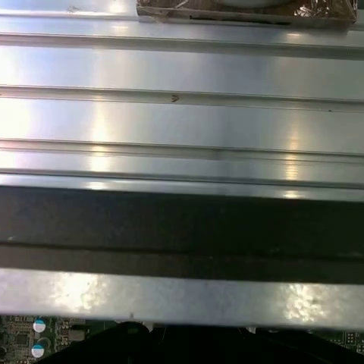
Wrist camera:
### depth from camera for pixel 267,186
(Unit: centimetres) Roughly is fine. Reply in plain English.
The estimated depth of pixel 267,186 from the camera is 23 cm.

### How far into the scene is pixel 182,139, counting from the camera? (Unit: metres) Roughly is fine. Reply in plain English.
The range from the camera to pixel 182,139 is 0.23 m.

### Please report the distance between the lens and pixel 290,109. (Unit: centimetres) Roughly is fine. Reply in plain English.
Pixel 290,109 lies at roughly 23 cm from the camera.

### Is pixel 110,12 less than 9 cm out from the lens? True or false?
false

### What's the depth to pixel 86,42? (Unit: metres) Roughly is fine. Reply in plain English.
The depth of pixel 86,42 is 0.23 m.

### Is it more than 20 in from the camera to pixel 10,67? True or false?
false

